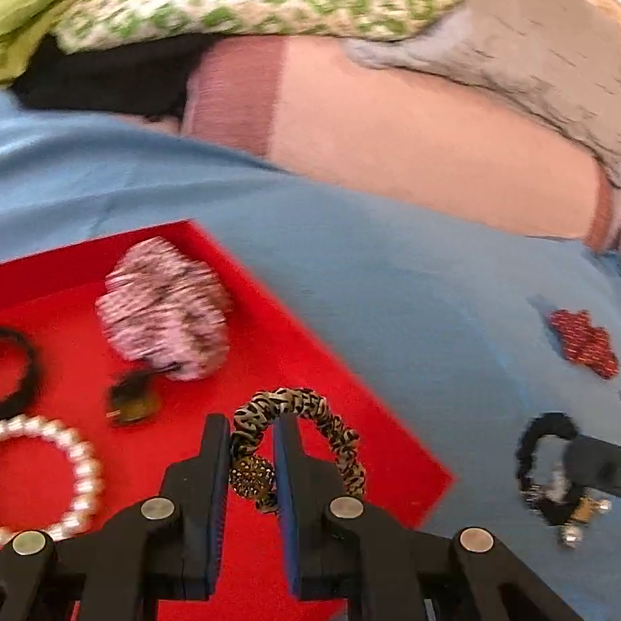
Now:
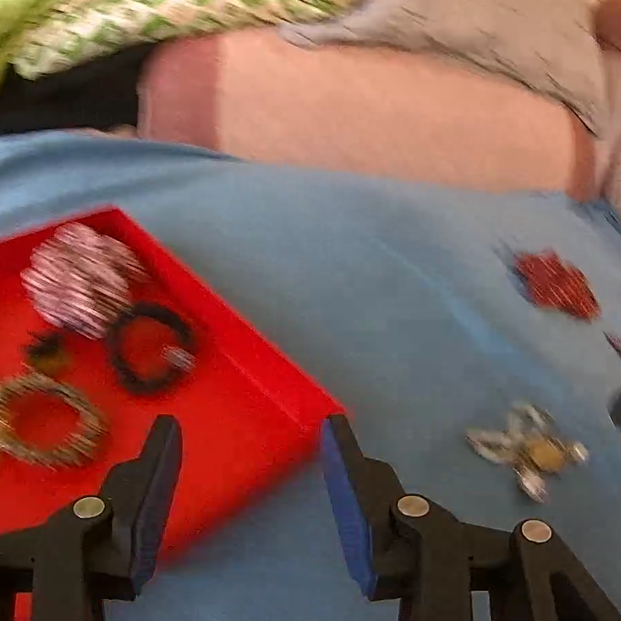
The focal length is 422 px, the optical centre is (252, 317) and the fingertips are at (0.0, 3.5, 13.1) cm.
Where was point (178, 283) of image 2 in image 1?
[268, 322]
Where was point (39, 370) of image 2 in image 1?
[119, 416]
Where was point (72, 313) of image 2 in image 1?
[156, 350]
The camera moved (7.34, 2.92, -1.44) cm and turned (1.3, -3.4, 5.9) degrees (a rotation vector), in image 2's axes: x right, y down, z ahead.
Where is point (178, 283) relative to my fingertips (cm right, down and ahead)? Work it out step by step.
In image 1: (268, 322)
Lens distortion: small
With the camera's turn undone = (268, 322) rotated by (-1.3, 3.4, -5.9) degrees = (294, 329)
Disparity in x = 294 - 178 = 116 px
Pixels from centre = 294 - 252 = 42 px
Depth = (focal length * move right - pixels from centre * move ahead) / disparity = (422 * 7.34 - 42 * (-1.44)) / 116 = (3097.48 - (-60.48)) / 116 = 3157.96 / 116 = 27.2 cm
Right of the camera = (x - centre x) * depth / focal length = (178 - 252) * 27.2 / 422 = -4.8 cm
Down from the camera = (y - centre y) * depth / focal length = (283 - 317) * 27.2 / 422 = -2.2 cm
From the fingertips = (right, down, depth) - fingertips = (-4.8, -2.2, 27.2) - (0.0, 3.5, 13.1) = (-4.8, -5.7, 14.1) cm
Between the fingers? no
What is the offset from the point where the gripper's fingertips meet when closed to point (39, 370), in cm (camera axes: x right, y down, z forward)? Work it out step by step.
In image 1: (119, 416)
Lens distortion: too large to triangulate
Depth by eye ~ 21.4 cm
Right of the camera ~ -12.0 cm
Down from the camera ~ 2.9 cm
From the fingertips = (right, down, depth) - fingertips = (-12.0, 2.9, 21.4) - (0.0, 3.5, 13.1) = (-12.0, -0.6, 8.3) cm
Between the fingers? no
